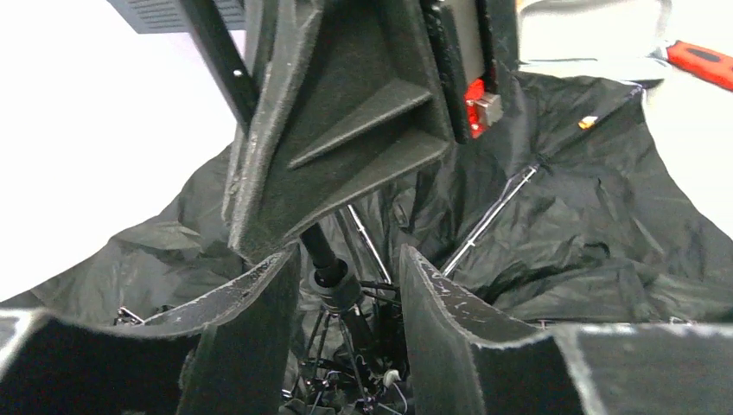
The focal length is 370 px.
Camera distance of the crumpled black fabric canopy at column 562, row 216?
Depth: 29 centimeters.

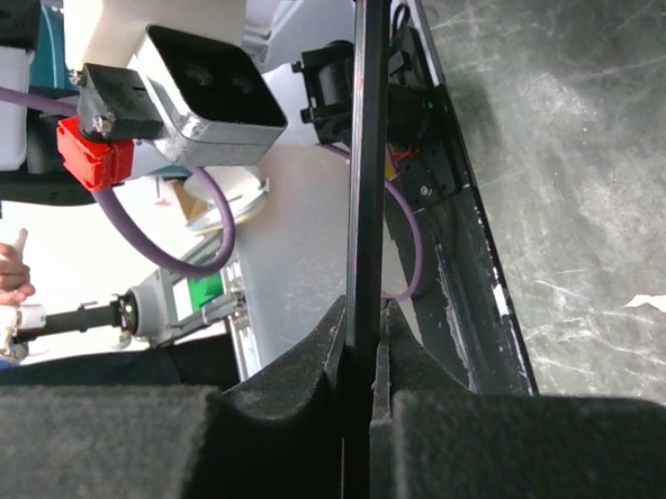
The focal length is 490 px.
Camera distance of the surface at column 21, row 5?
Depth: 23 centimeters.

